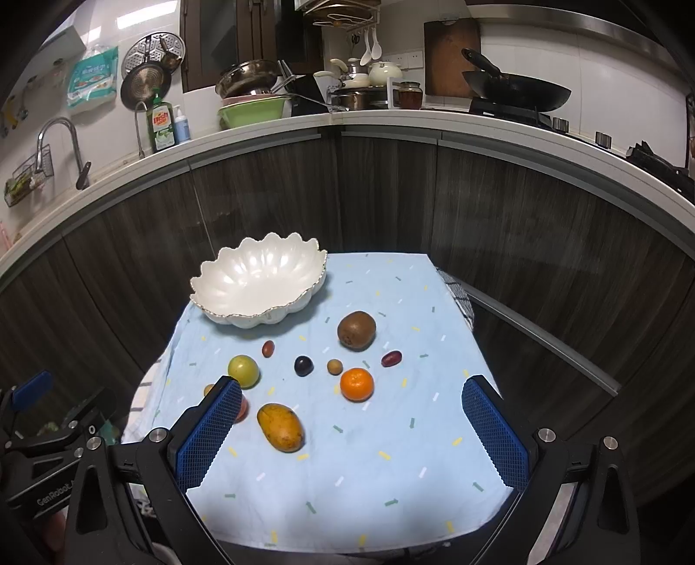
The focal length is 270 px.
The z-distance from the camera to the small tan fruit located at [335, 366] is 37.5 cm.
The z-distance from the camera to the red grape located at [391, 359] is 38.2 cm.
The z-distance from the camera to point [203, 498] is 22.4 cm.
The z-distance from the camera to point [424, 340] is 41.6 cm.
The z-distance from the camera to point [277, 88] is 75.7 cm.
